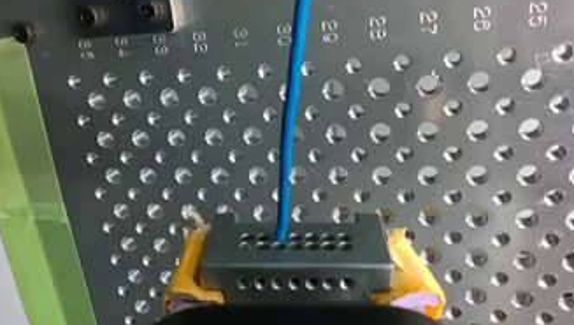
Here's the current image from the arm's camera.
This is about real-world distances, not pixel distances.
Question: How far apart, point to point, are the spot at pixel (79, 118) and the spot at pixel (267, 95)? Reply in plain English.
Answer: The real-world distance between the spot at pixel (79, 118) and the spot at pixel (267, 95) is approximately 10.2 centimeters.

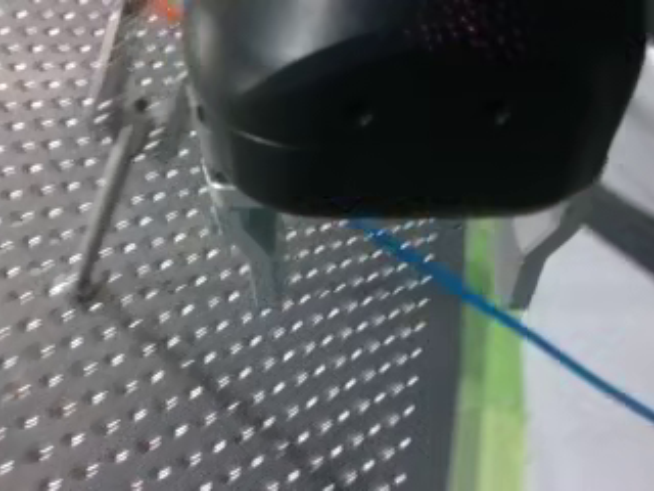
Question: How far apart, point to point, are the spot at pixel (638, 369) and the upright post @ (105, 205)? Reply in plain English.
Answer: The real-world distance between the spot at pixel (638, 369) and the upright post @ (105, 205) is approximately 41.7 centimeters.

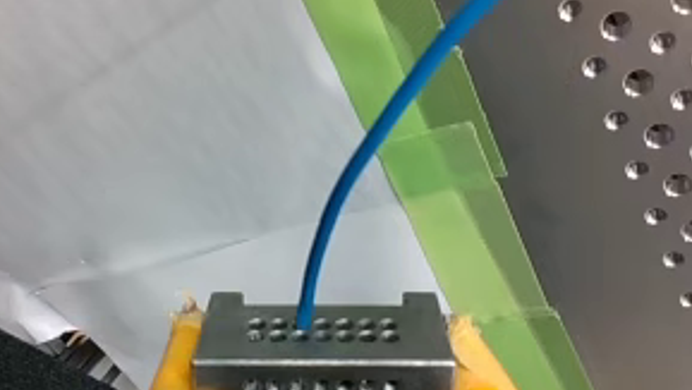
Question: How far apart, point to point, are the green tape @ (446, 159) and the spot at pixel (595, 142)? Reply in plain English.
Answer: The real-world distance between the green tape @ (446, 159) and the spot at pixel (595, 142) is approximately 5.1 centimeters.

